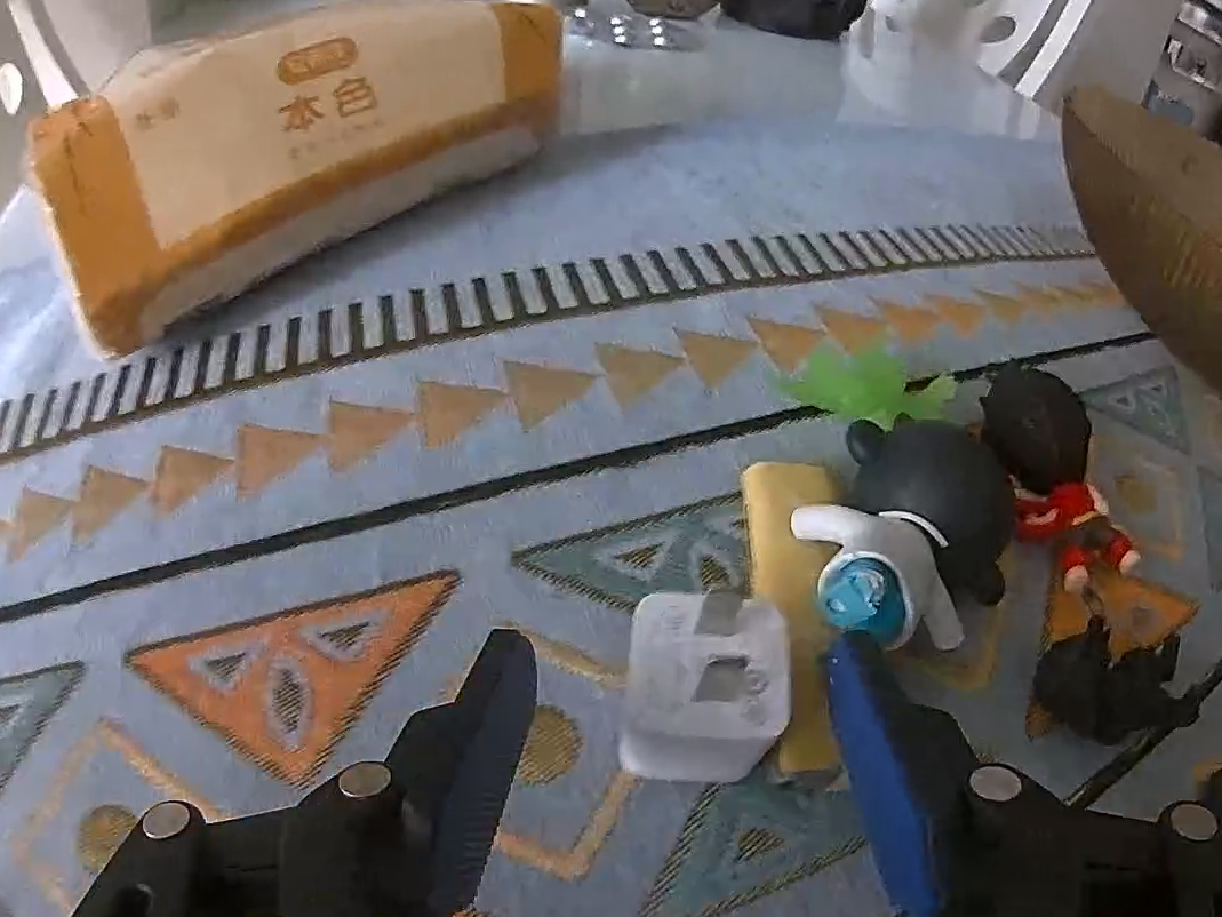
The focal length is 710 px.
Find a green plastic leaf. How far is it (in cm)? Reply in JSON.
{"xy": [856, 381], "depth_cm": 19.1}
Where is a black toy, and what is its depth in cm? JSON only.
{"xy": [1101, 684], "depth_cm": 13.2}
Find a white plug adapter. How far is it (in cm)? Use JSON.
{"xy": [708, 696], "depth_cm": 11.1}
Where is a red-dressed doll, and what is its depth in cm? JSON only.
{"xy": [1048, 468], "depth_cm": 17.3}
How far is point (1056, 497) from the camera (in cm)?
17.3
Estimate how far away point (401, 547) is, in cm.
15.3
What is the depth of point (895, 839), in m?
0.075
